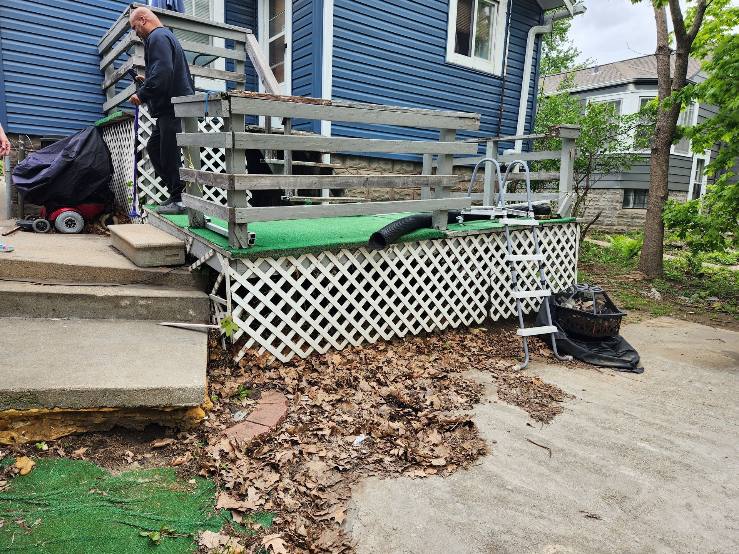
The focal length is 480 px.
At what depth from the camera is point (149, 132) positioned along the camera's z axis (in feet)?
17.6

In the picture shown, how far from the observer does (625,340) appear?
493cm

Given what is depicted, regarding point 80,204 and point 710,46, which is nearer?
point 80,204

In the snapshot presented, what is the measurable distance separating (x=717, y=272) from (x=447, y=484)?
949cm

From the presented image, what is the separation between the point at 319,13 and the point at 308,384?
5690mm

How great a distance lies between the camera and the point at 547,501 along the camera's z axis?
2.45m

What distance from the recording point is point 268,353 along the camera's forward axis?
367 cm

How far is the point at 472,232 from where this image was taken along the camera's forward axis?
15.9 feet

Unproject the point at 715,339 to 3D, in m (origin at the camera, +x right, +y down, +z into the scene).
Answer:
(3.90, 0.71, 5.42)

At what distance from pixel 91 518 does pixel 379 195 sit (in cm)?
676

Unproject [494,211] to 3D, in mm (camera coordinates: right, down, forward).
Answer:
(1306, -690, 5027)

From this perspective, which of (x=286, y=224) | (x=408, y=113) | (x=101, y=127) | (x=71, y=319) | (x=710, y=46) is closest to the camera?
(x=71, y=319)

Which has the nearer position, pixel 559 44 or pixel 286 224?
pixel 286 224

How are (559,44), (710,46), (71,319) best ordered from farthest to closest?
(559,44) → (710,46) → (71,319)

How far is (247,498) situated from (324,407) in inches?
38.5

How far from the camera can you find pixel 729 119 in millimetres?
5660

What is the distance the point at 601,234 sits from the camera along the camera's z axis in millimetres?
15062

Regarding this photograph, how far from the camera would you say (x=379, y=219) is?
5855 mm

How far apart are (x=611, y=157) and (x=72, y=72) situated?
35.2 ft

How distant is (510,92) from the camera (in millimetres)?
9773

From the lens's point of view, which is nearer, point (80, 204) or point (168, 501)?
point (168, 501)

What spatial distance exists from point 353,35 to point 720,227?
605 cm

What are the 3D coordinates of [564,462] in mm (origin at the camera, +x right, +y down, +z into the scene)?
(1143, 1088, 2818)
